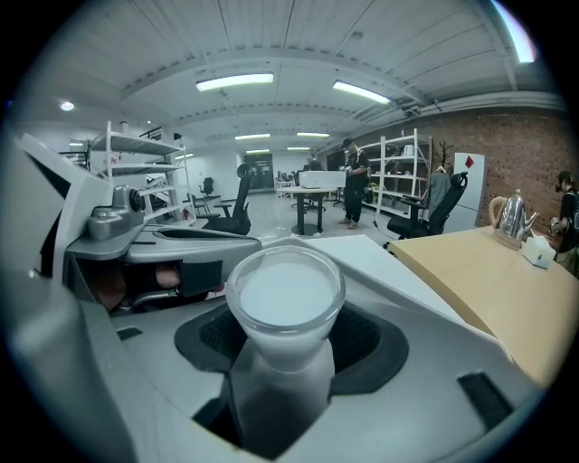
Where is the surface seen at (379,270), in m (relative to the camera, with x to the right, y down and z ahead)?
(0.148, 0.071, 0.195)

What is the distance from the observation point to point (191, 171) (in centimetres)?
512.0

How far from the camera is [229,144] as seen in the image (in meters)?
4.846

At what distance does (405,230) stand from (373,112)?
3398mm

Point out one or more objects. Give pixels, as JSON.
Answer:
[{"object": "cup", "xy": [285, 303]}]

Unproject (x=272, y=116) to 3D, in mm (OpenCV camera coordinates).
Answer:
(-477, -3227, 3291)

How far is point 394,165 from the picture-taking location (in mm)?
2762

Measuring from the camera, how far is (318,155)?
16.853 feet

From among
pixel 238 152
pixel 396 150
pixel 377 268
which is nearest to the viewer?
pixel 377 268

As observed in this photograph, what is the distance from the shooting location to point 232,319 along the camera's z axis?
8.7 centimetres

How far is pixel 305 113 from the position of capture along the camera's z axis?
2.945 m

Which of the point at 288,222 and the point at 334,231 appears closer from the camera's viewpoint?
the point at 334,231

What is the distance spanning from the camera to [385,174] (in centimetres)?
276.0

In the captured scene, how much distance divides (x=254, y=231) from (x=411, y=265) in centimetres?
234.4

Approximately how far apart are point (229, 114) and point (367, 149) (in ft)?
13.171

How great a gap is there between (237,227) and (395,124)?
446.8 cm

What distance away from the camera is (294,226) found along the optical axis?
2.544 metres

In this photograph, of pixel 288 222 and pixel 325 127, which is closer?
pixel 288 222
